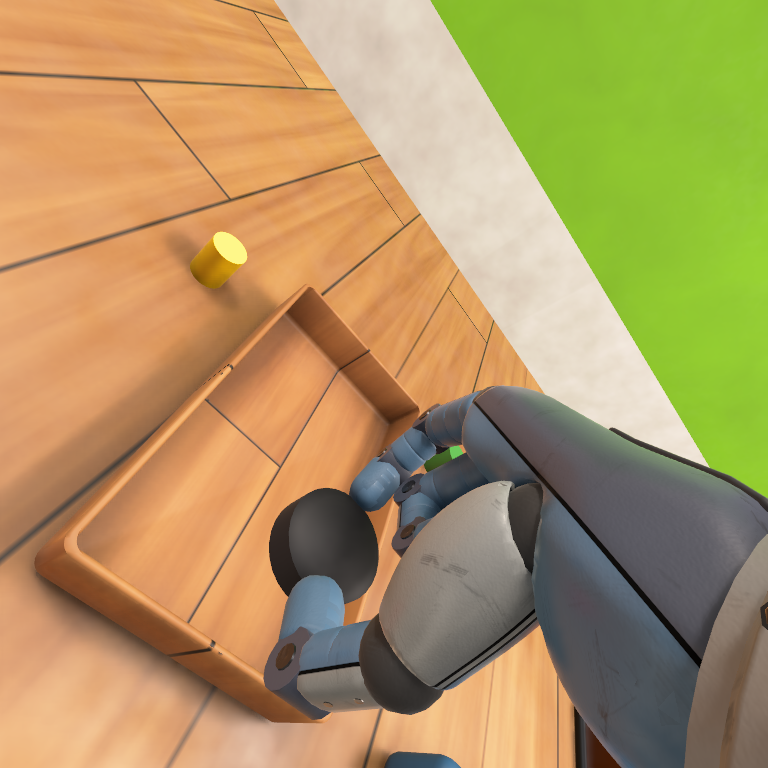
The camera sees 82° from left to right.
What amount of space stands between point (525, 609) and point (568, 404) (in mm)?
2018

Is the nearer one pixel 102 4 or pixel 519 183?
pixel 102 4

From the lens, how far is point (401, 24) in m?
1.43

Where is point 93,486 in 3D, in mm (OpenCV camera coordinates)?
(-152, 54, 232)

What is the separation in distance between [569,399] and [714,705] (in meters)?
2.03

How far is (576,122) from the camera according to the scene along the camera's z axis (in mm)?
1414

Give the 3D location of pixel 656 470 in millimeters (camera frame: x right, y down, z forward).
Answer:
(41, 13, 66)

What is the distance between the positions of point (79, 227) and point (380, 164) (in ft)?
1.84

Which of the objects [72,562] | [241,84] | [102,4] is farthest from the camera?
[241,84]

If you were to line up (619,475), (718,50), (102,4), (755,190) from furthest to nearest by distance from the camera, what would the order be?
(755,190) > (718,50) > (102,4) > (619,475)

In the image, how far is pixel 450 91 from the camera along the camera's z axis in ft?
4.85

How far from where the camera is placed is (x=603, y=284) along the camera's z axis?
1.64 metres

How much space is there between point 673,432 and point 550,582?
2146mm

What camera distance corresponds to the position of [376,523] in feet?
1.07

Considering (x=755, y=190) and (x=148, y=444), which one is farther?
(x=755, y=190)

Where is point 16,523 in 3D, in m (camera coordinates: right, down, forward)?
(-0.168, 0.064, 0.203)

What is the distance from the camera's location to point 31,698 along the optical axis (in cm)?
18.3

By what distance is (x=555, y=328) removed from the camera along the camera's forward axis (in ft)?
5.83

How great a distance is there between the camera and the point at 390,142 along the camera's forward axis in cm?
161.7

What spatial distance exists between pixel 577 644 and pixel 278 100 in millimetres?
663

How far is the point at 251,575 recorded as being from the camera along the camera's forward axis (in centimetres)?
27.1

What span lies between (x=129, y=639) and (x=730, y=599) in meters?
0.26
